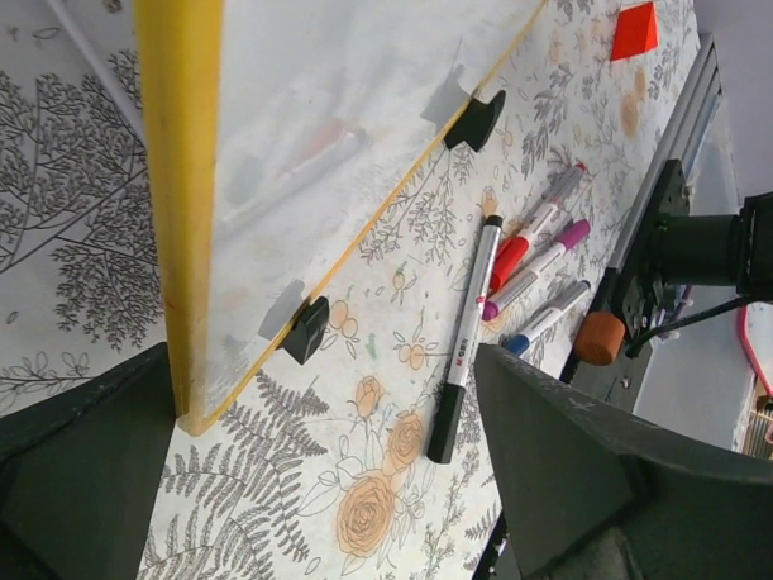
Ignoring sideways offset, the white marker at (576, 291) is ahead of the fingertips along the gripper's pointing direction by 16.6 centimeters.
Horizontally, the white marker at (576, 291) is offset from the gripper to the right.
